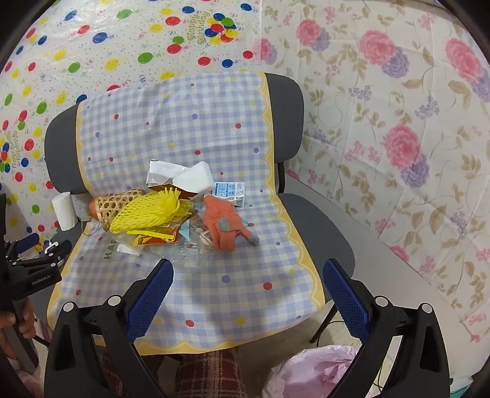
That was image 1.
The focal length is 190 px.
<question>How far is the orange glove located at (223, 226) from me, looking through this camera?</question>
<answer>328 mm.</answer>
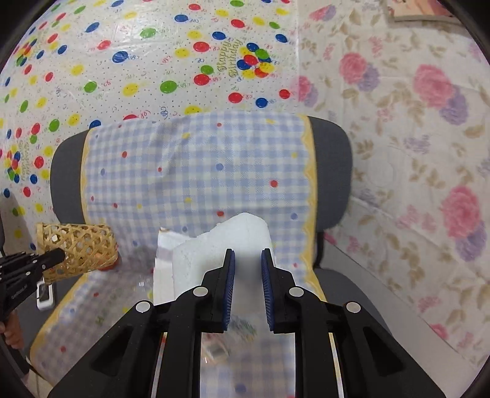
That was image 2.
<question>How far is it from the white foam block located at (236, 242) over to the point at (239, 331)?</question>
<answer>198 mm.</answer>
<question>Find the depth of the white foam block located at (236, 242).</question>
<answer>130 mm.</answer>
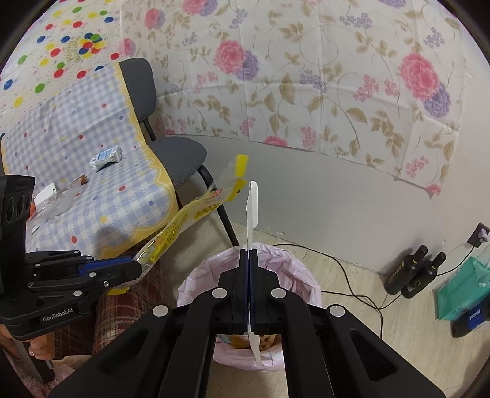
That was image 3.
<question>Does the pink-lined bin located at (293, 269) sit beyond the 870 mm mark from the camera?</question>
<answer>Nope.</answer>
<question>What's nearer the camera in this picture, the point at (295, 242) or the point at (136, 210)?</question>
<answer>The point at (136, 210).</answer>
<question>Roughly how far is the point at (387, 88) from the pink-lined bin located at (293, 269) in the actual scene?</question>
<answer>458 mm.</answer>
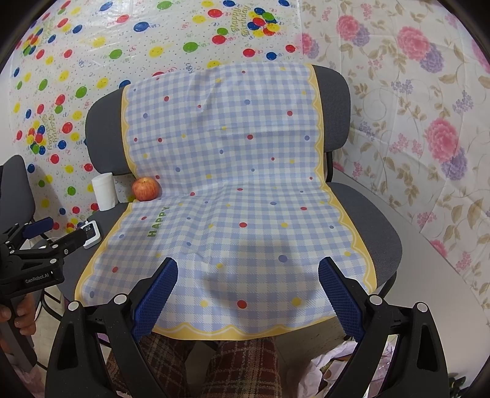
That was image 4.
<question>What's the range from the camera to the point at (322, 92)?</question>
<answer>426 mm.</answer>
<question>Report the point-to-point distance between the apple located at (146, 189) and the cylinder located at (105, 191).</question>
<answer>142 mm.</answer>
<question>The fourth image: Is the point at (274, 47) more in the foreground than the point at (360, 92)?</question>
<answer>Nope.</answer>
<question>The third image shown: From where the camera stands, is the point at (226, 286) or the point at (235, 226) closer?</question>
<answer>The point at (226, 286).</answer>
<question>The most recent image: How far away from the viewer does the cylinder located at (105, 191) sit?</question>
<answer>449 mm.</answer>
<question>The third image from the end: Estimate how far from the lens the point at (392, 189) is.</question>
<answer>361 mm.</answer>
